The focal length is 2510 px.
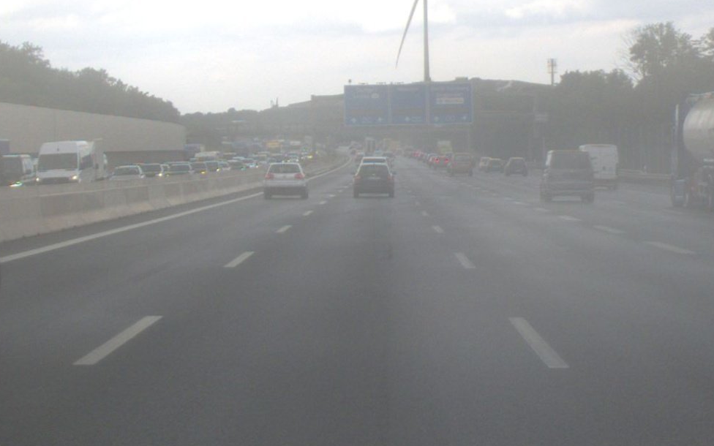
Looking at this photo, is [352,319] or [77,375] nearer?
[77,375]

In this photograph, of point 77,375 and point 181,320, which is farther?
point 181,320

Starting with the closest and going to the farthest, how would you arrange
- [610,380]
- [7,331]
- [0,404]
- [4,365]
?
[0,404]
[610,380]
[4,365]
[7,331]

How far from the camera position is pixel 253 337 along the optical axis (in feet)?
72.8

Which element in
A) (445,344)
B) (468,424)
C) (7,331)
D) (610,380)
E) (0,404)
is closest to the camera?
(468,424)

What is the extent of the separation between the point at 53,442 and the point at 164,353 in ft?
21.1

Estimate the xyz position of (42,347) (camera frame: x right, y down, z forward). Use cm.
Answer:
(-262, 103, 2094)

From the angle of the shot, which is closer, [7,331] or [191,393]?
[191,393]

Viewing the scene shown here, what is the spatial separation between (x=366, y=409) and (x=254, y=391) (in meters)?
1.43

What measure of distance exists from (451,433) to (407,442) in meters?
0.39

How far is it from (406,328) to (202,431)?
941 centimetres

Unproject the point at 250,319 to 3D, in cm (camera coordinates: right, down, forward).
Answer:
(-106, 96, 2491)

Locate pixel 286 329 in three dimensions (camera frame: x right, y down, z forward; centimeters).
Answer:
(-66, 99, 2357)

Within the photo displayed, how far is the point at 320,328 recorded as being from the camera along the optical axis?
77.7ft

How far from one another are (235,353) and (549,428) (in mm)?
5937

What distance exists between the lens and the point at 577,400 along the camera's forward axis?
54.8ft

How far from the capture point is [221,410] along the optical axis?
15670 mm

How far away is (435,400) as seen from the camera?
16.4 metres

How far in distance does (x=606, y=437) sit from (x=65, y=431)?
3099mm

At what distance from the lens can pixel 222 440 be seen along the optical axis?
1387 cm

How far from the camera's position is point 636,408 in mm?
15852

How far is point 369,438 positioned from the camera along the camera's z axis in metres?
14.1

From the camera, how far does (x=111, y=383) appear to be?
17.4 m
